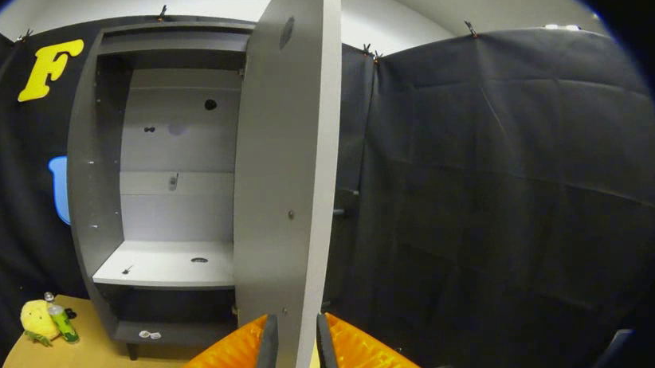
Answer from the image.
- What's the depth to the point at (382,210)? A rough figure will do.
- About 1125 millimetres.
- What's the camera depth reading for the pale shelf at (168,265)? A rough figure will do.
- About 489 millimetres.
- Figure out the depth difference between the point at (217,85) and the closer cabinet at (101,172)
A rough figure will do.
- About 245 millimetres.
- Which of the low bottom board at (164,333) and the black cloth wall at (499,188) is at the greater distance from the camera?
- The black cloth wall.
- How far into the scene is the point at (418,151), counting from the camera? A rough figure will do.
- About 997 millimetres.
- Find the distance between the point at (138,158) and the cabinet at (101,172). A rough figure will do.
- About 166 millimetres.
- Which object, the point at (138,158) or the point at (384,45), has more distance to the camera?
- The point at (384,45).
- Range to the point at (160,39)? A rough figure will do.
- About 373 millimetres.
